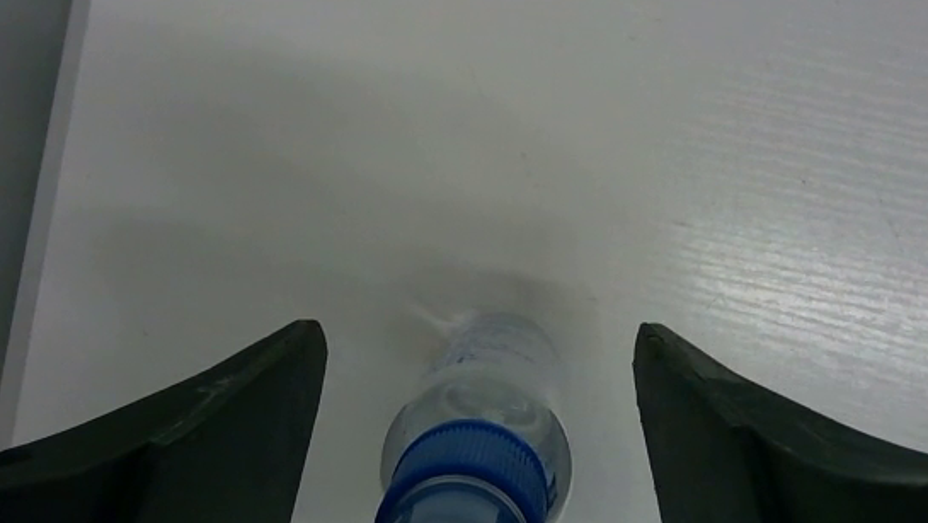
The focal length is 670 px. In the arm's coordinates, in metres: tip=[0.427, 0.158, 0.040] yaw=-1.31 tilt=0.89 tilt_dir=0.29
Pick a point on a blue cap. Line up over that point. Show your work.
Blue cap: pixel (472, 448)
Spot straight below the gripper: (483, 326)
Gap right in the picture ≈ 0.004 m
Gap up in the picture ≈ -0.011 m
Picture right, in the arm's axes = (cos(yaw), sin(yaw)) = (cos(-1.31), sin(-1.31)) = (0.258, -0.966)
Picture up, in the arm's axes = (-sin(yaw), cos(yaw)) = (0.966, 0.258)
Move = gap right · picture right + gap up · picture up = 0.004 · (0.258, -0.966) + (-0.011) · (0.966, 0.258) = (-0.010, -0.007) m
Target = tip + move = (0.427, 0.158) + (-0.010, -0.007) = (0.417, 0.151) m
Distance to move = √((-0.010)² + (-0.007)²) = 0.012 m
Lined up to begin with (within 0.02 m)? 0.012 < 0.02, so yes
